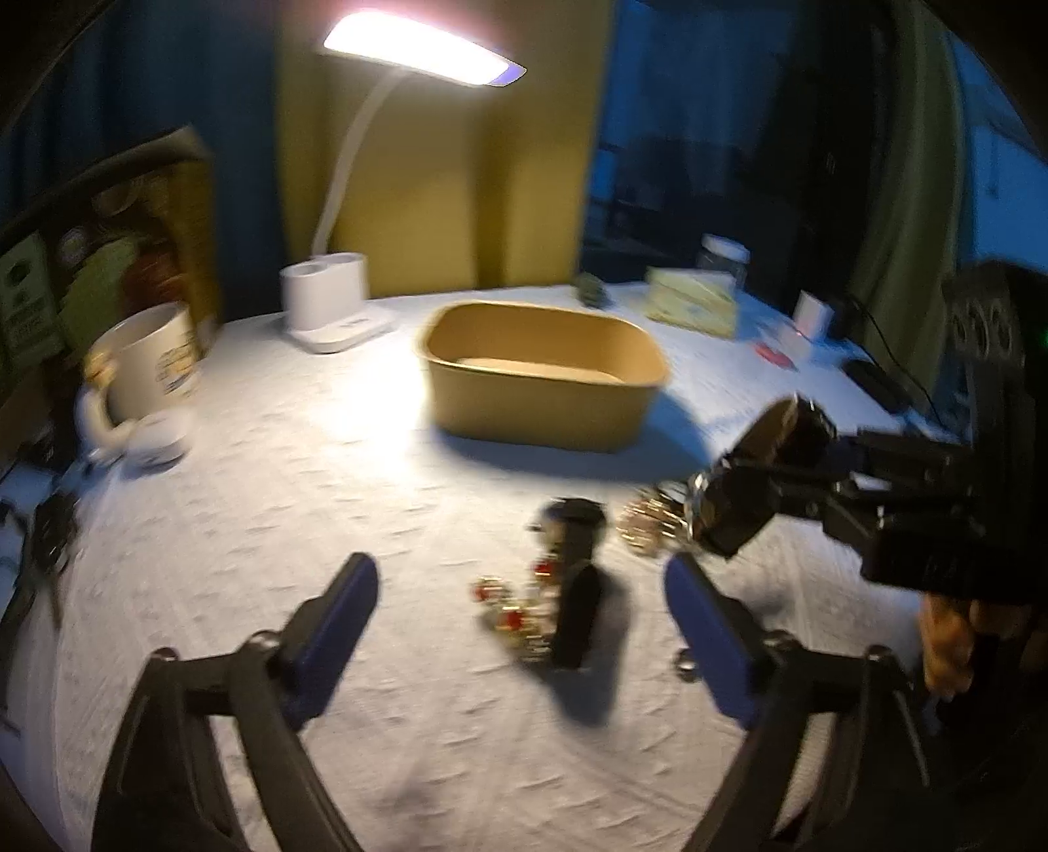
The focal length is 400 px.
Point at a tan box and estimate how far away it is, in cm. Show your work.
Position in the image: (515, 374)
Edge pixels: (427, 364), (660, 388)
Apparent span = √((660 - 427)² + (388 - 364)²) = 234 px
Real span ≈ 13.9 cm
Distance = focal length · real span / apparent span = 400 · 13.9 / 234 = 23.8 cm
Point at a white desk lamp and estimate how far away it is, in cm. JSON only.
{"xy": [325, 291], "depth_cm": 34.6}
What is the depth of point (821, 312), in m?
0.414
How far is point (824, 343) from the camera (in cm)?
44.4
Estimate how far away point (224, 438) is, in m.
0.236
